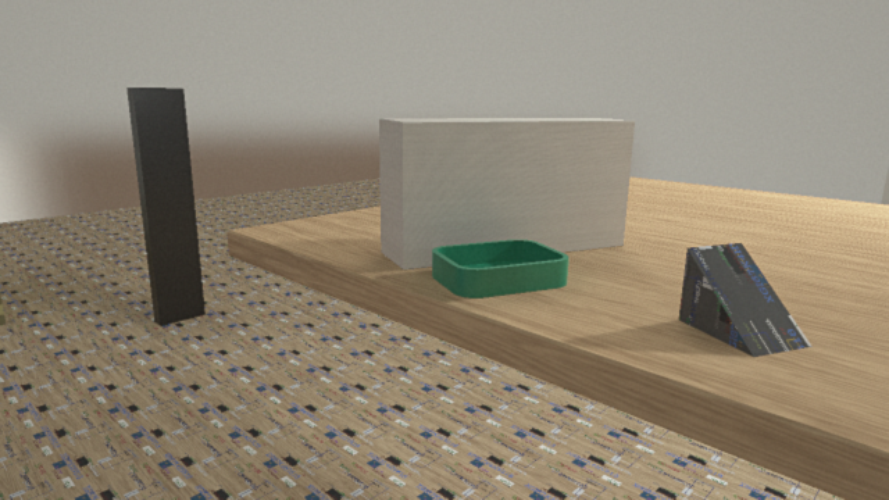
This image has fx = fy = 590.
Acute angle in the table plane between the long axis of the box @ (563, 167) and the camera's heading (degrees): 66
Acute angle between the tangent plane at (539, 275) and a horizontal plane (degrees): 90
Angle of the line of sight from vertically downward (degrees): 75
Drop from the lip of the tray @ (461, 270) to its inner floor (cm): 2
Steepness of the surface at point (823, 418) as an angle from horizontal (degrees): 0
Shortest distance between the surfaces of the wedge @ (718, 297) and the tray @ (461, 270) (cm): 9
